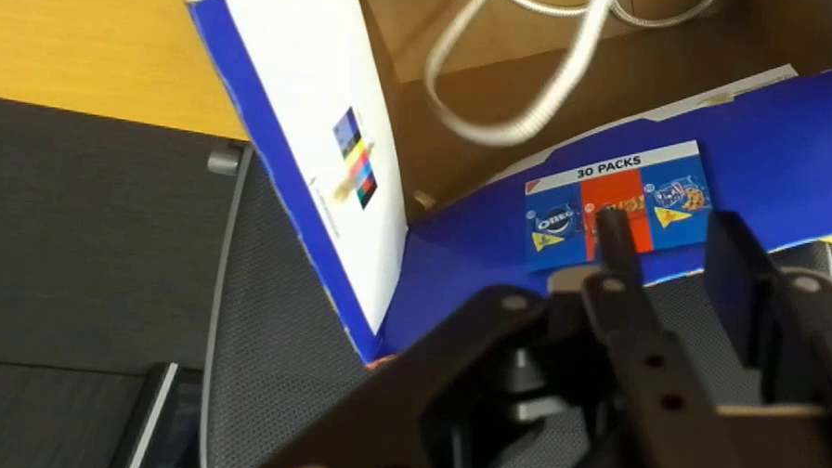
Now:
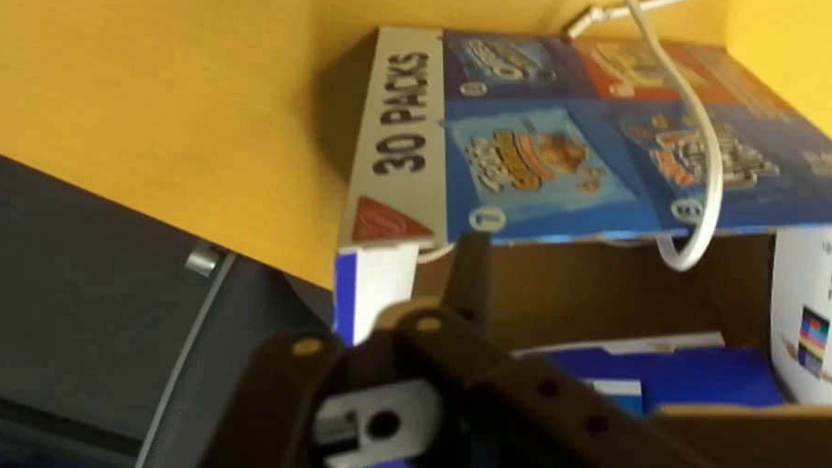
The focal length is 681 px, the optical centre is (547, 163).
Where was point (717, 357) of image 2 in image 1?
[789, 87]
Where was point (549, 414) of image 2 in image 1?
on the gripper
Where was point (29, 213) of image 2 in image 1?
[145, 200]
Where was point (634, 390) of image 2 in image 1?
[690, 151]
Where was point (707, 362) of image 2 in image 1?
[777, 97]
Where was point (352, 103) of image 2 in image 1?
out of view
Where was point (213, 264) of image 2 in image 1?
[234, 162]
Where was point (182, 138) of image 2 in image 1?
[145, 29]
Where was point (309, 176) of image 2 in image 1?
hidden
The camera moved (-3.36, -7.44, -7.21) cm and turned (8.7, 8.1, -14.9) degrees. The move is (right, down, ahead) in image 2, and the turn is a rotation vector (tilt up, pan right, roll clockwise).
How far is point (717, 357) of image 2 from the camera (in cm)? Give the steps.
In image 1: (789, 87)
Lens distortion: small
With the camera's turn undone = (789, 87) rotated by (-8.7, -8.1, 14.9) degrees = (684, 241)
Shift in y = 241 - 357 = -116 px
Pixels from centre = 241 - 163 = 78 px
Depth = (focal length × move down - pixels from centre × move ahead) / shift = (681 × (-7.44) - 78 × (-7.21)) / (-116) = (-5066.64 - (-562.38)) / (-116) = -4504.26 / (-116) = 38.8 cm
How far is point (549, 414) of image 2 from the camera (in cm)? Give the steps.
In image 1: it moves with the camera, so can't triangulate
Depth by eye ≈ 8.6 cm
